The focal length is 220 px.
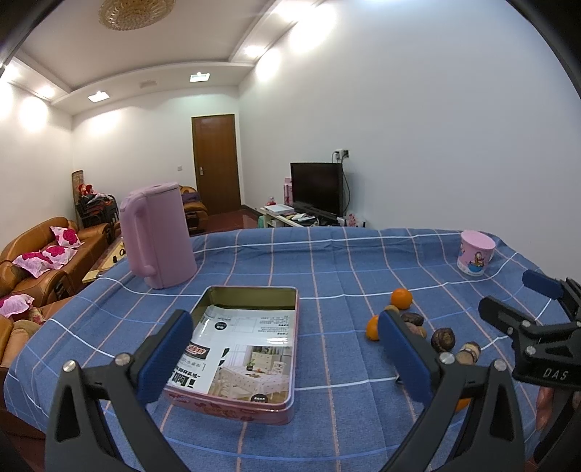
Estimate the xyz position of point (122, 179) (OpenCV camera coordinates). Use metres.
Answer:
(-3.063, -1.310, 3.242)

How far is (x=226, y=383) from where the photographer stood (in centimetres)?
22.5

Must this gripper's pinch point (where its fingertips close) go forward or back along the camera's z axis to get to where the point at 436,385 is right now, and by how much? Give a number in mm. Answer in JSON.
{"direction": "back", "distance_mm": 78}

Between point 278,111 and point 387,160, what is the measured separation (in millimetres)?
1838

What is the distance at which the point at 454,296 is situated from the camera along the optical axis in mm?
327

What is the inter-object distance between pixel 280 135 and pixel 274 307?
9.037 feet

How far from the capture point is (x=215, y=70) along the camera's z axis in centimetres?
280.8

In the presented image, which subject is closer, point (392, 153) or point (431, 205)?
point (431, 205)

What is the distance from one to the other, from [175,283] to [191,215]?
2.977 m

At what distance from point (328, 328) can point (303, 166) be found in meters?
1.948

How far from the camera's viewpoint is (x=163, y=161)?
355.0cm

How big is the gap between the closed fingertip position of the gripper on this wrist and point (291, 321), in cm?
21.4

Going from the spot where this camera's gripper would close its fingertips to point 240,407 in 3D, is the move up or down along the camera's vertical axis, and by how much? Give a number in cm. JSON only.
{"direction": "down", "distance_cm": 11.1}

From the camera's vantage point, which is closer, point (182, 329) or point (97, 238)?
point (182, 329)

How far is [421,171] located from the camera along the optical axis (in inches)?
43.73

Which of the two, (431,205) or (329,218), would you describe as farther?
(329,218)

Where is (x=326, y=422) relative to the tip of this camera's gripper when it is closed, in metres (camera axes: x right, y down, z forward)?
(0.043, 0.143, 0.041)

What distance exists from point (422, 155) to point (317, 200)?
106.5cm

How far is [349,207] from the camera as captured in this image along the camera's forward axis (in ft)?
5.962

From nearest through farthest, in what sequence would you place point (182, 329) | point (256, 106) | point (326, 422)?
1. point (182, 329)
2. point (326, 422)
3. point (256, 106)

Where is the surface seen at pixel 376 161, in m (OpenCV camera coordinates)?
(0.674, -0.635, 1.429)

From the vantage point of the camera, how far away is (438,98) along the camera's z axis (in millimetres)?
823

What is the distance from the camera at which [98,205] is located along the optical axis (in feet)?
8.929

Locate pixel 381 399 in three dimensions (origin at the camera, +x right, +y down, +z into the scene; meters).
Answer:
(0.107, 0.167, 0.186)

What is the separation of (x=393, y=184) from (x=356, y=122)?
0.594m

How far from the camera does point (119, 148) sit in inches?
119.26

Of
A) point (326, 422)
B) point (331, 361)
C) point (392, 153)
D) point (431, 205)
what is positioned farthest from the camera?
point (392, 153)
